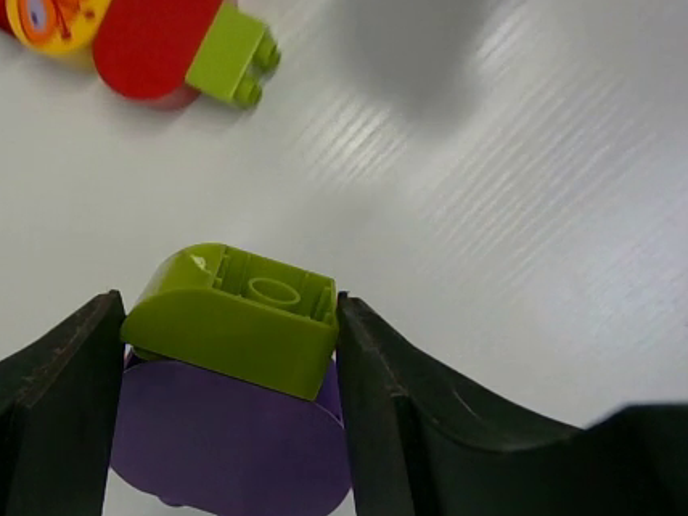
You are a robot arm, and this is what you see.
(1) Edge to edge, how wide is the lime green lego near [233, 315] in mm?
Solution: 43 millimeters
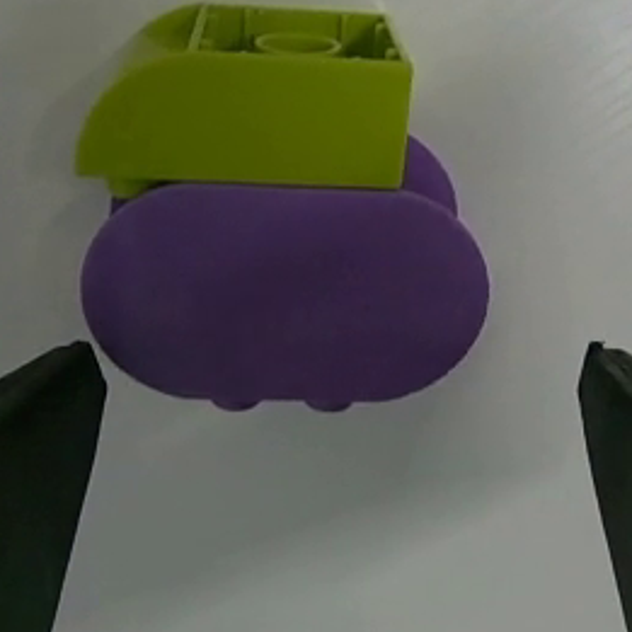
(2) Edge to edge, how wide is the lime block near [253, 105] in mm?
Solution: 44 millimeters
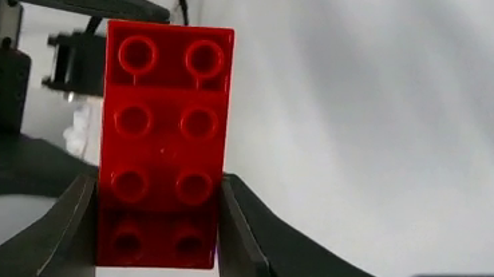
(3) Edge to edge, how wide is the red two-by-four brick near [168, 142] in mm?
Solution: 31 millimeters
